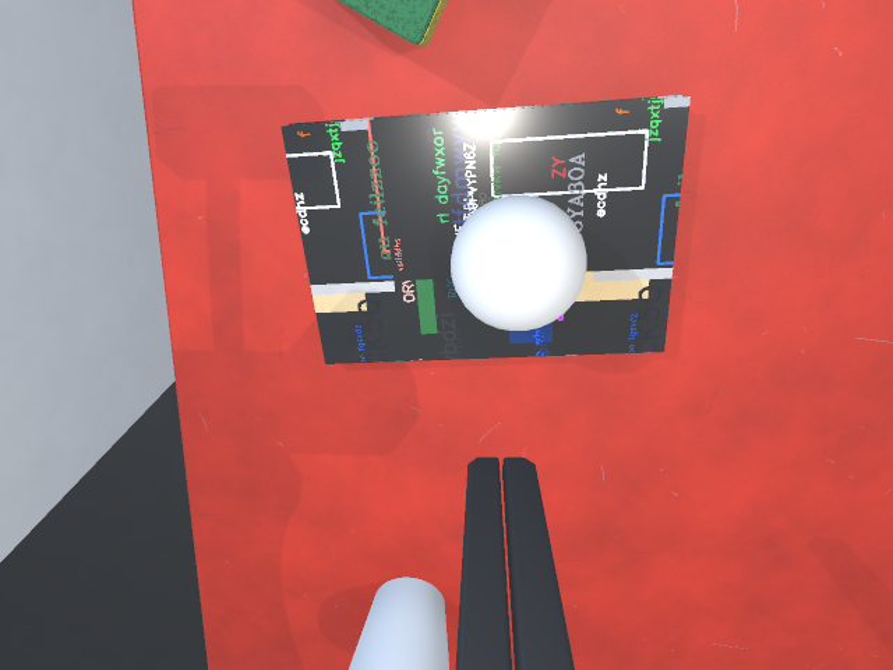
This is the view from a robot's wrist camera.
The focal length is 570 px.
How far apart sideways are the gripper tips and the book, and in what direction? Measure in cm.
1.3 centimeters left
Is point (751, 11) on the gripper's right or left side?
Right
What is the distance that the fingertips are from the ball? Measure in cm.
11.4 centimeters
How much space is there between your fingertips and the cup? Measure in cm.
28.3 centimeters
From the wrist camera, does point (758, 256) show up left or right of the gripper?
Right
how far away is the book from the camera in this shot
Measure in cm.
26.6 centimeters
What's the z-distance of point (328, 422) from the camera? Measure in cm.
34.9 centimeters
Based on this wrist cam shot, is point (328, 422) left of where the TCP is now?
Yep
